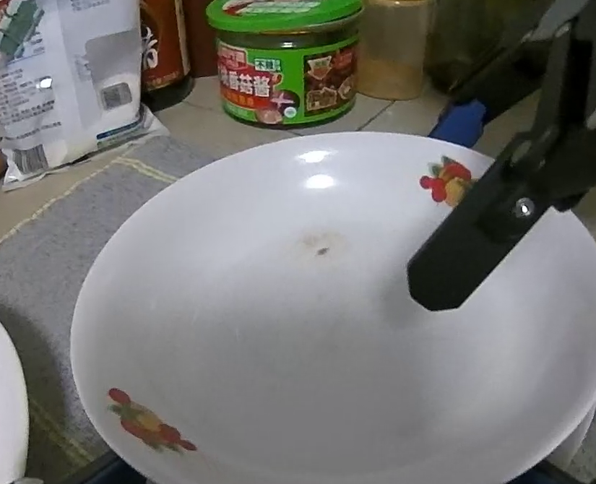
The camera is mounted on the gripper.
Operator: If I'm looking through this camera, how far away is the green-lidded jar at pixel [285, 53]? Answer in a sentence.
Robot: The distance from the camera to the green-lidded jar at pixel [285, 53] is 31.1cm.
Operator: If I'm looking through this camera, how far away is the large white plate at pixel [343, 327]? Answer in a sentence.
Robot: The distance from the camera to the large white plate at pixel [343, 327] is 18.8cm.
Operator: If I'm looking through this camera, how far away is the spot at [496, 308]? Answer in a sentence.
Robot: The distance from the camera to the spot at [496, 308] is 17.7cm.
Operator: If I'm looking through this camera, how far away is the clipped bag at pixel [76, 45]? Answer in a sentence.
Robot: The distance from the camera to the clipped bag at pixel [76, 45] is 29.5cm.
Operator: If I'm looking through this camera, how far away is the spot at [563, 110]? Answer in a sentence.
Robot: The distance from the camera to the spot at [563, 110] is 11.6cm.
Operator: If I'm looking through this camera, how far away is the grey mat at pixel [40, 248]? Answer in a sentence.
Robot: The distance from the camera to the grey mat at pixel [40, 248] is 26.8cm.
